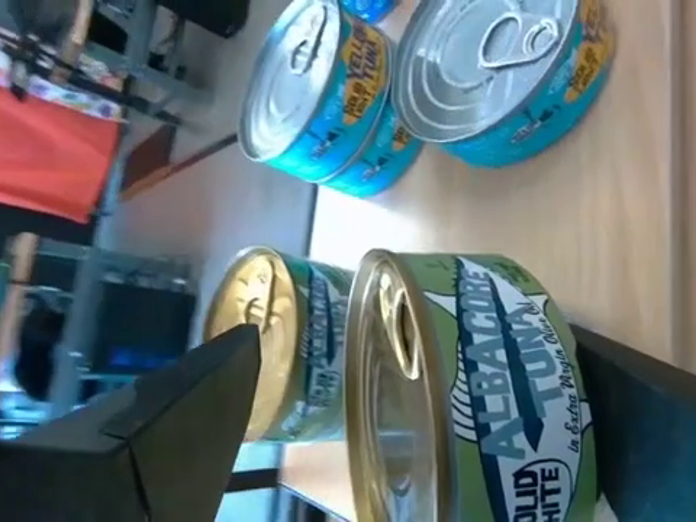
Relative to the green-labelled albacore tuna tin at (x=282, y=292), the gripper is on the right.
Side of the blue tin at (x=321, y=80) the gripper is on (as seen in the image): right
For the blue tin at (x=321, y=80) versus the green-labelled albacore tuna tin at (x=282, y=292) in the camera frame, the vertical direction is up.
